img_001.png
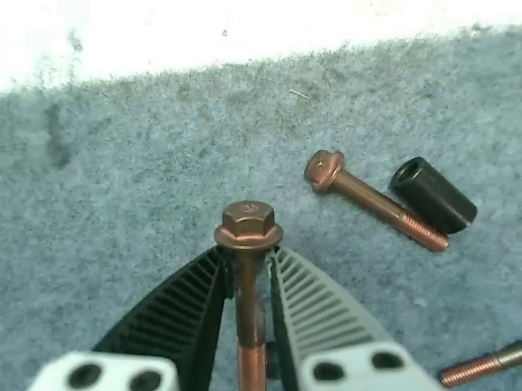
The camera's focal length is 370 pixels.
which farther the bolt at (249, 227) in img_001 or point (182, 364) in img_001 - the bolt at (249, 227) in img_001
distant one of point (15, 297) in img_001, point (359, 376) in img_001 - point (15, 297) in img_001
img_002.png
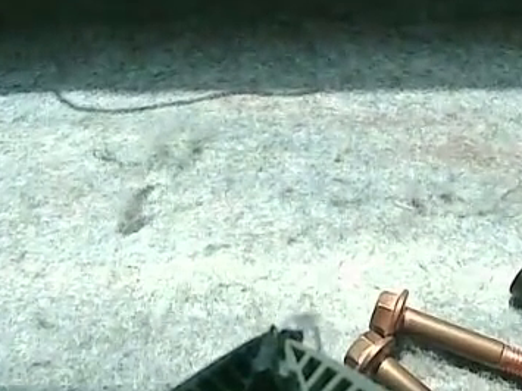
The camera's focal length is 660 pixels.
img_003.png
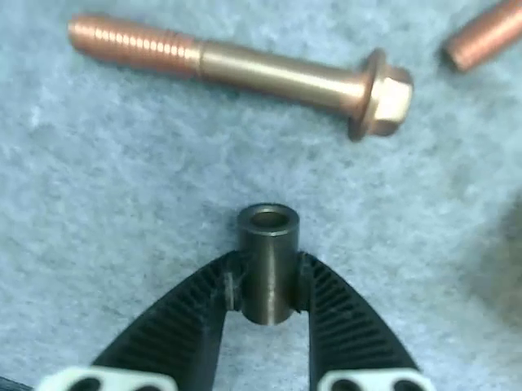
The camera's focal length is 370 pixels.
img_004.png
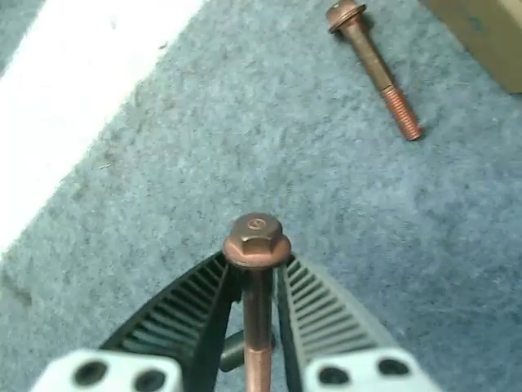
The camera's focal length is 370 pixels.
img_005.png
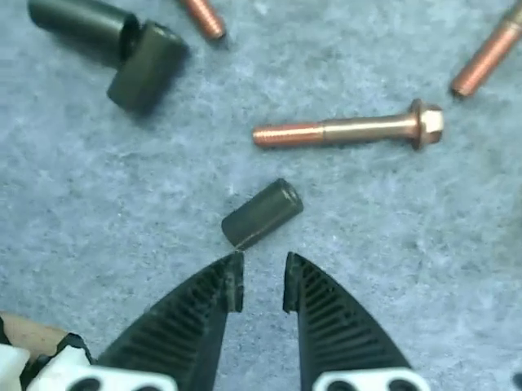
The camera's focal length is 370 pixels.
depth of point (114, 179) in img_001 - 176 mm
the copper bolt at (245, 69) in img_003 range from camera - 81 mm
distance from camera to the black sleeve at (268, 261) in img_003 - 104 mm
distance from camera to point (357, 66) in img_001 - 159 mm
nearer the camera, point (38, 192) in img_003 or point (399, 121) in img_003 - point (399, 121) in img_003
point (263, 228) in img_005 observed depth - 161 mm
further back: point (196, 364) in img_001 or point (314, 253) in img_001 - point (314, 253) in img_001
